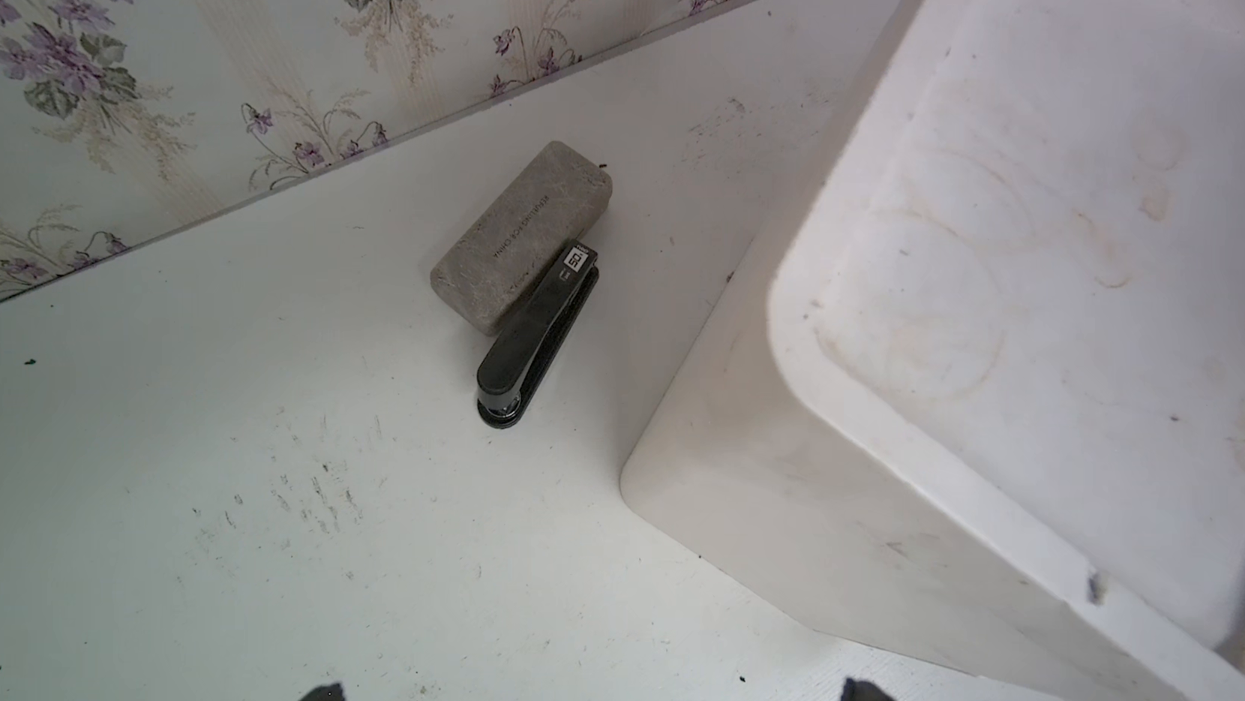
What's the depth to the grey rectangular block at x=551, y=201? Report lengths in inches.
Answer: 16.1 inches
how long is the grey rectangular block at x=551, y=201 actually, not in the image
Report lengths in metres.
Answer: 0.162 metres
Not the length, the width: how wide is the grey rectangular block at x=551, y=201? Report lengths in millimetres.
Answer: 66 millimetres
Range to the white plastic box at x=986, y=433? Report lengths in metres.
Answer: 0.131 metres
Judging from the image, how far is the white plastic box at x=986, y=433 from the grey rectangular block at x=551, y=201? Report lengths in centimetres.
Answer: 35.5 centimetres
